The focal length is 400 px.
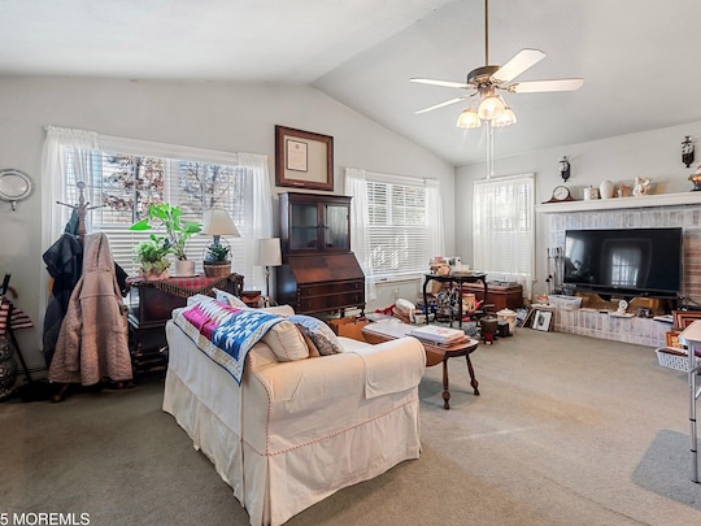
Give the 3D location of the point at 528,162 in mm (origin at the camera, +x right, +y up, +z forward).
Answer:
(2640, 1472, 5738)

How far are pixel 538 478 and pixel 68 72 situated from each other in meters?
4.48

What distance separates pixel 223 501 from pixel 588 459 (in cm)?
195

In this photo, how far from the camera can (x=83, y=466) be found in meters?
2.28

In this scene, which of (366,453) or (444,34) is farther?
(444,34)

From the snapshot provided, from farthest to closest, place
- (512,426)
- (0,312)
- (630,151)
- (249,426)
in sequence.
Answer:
(630,151) → (0,312) → (512,426) → (249,426)

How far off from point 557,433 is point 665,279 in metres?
3.08

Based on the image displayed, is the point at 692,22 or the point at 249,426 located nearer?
the point at 249,426

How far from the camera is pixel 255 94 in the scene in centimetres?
463

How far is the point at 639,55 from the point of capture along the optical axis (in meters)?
3.36

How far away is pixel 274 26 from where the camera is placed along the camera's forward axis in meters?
3.12

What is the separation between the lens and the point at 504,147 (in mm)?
5700

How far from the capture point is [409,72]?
14.2 feet

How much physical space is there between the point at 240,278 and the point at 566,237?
13.9 feet

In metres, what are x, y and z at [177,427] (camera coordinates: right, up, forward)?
(-1.15, -1.10, 2.74)

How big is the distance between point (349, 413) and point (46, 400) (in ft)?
8.91

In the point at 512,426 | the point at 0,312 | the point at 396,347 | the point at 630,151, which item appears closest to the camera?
the point at 396,347

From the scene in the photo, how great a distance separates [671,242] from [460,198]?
316 cm

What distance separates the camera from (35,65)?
3220 millimetres

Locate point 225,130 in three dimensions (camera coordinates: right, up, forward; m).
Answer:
(-1.34, 1.43, 4.44)

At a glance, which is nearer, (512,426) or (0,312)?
(512,426)

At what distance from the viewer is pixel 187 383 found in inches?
101

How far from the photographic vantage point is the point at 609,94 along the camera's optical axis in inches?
157
